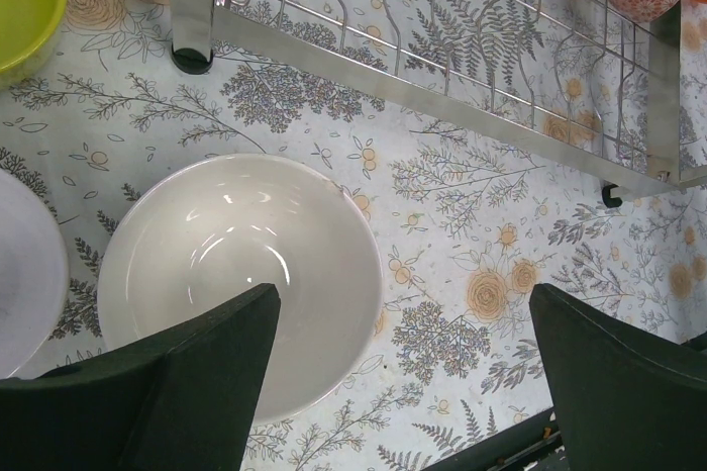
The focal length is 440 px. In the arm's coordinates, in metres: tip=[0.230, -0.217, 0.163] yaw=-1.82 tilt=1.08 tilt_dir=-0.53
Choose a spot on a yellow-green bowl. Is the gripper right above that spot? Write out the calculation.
Yellow-green bowl: at (22, 8)
Where the gripper would land: (322, 289)
Error right in the image: about -0.151 m
Error up in the image: about 0.142 m
Image right, in the arm's axes = (cos(yaw), sin(yaw)) = (cos(-1.82), sin(-1.82)) = (-0.247, -0.969)
Image up, in the arm's axes = (-sin(yaw), cos(yaw)) = (0.969, -0.247)
Move = error right * image right + error up * image up = -0.151 * (-0.247, -0.969) + 0.142 * (0.969, -0.247) = (0.175, 0.111) m
Target = tip + move = (0.230, -0.217) + (0.175, 0.111) = (0.405, -0.106) m
Length of the move = sqrt(0.175^2 + 0.111^2) = 0.207 m
Lined up (within 0.02 m)? 0.207 >= 0.02, so no
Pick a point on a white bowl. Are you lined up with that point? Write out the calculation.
White bowl: at (245, 220)
Where the gripper would land: (322, 289)
Error right in the image: about -0.038 m
Error up in the image: about 0.038 m
Image right, in the arm's axes = (cos(yaw), sin(yaw)) = (cos(-1.82), sin(-1.82)) = (-0.247, -0.969)
Image up, in the arm's axes = (-sin(yaw), cos(yaw)) = (0.969, -0.247)
Move = error right * image right + error up * image up = -0.038 * (-0.247, -0.969) + 0.038 * (0.969, -0.247) = (0.046, 0.027) m
Target = tip + move = (0.230, -0.217) + (0.046, 0.027) = (0.276, -0.190) m
Length of the move = sqrt(0.046^2 + 0.027^2) = 0.053 m
Lined up (within 0.02 m)? 0.053 >= 0.02, so no
